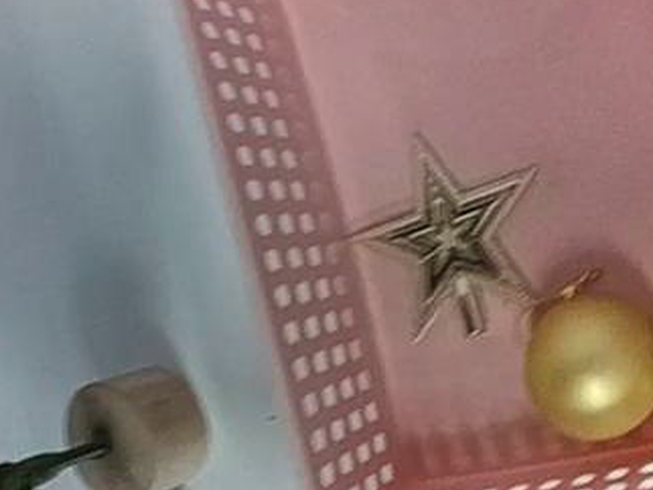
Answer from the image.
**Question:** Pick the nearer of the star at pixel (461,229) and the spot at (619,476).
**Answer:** the spot at (619,476)

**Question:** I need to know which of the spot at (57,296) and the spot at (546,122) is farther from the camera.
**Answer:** the spot at (57,296)

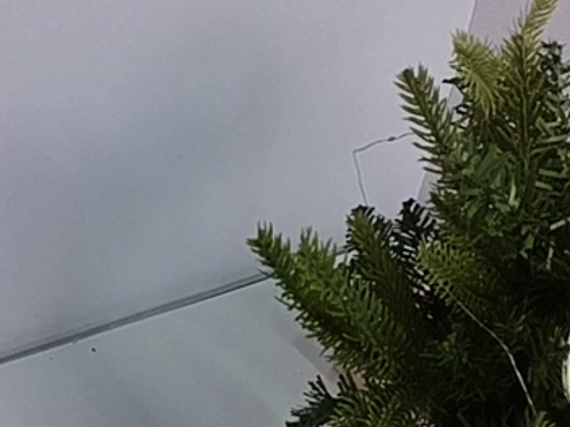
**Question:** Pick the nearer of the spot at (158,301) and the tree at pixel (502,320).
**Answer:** the tree at pixel (502,320)

